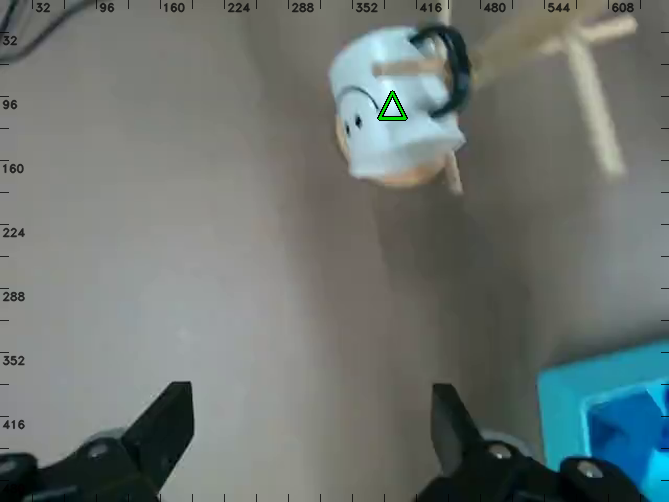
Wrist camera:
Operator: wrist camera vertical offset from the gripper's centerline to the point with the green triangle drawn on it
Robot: up: 140 mm
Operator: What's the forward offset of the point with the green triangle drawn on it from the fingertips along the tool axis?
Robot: 149 mm
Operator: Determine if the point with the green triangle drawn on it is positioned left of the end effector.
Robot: nope
